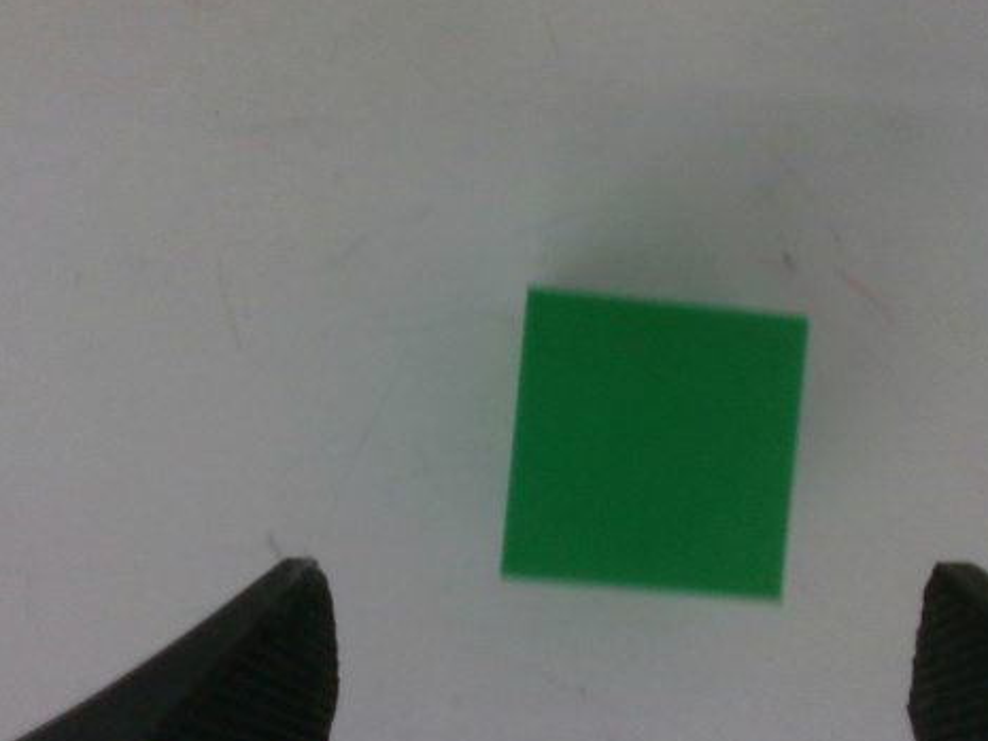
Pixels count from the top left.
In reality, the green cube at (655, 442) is 53 millimeters wide.
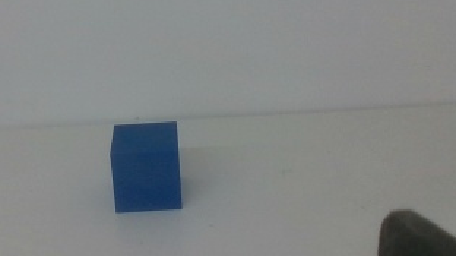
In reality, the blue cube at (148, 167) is 51 millimeters wide.
